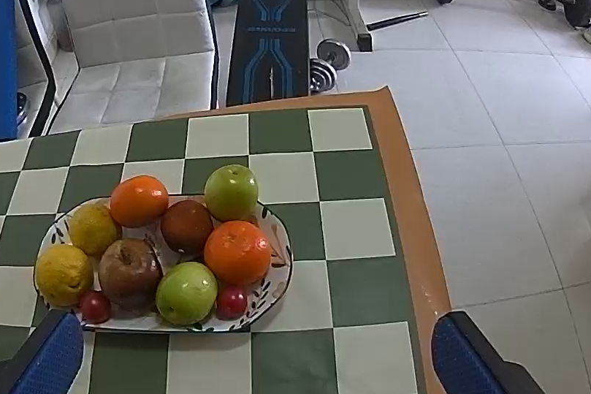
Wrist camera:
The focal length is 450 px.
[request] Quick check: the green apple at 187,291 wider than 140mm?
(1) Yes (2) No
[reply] 2
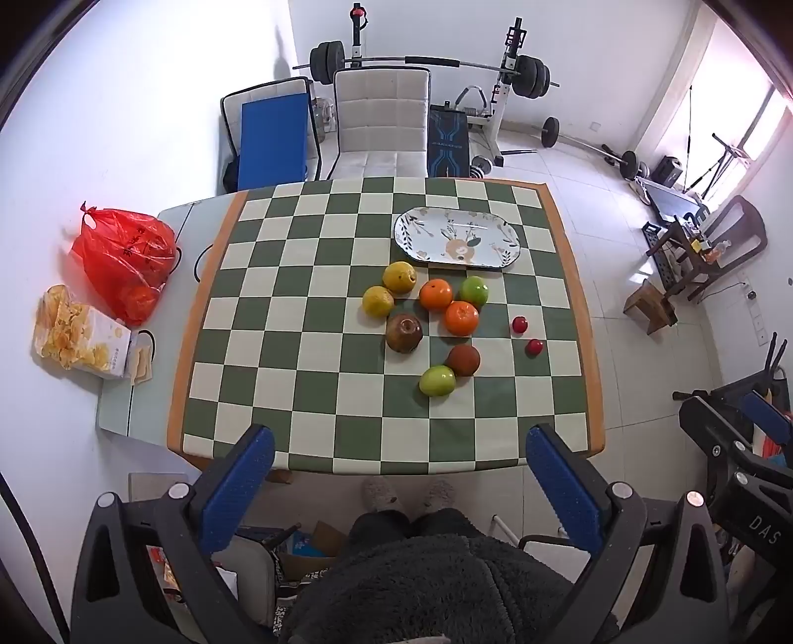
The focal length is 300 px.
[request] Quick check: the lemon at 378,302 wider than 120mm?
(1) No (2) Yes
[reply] 1
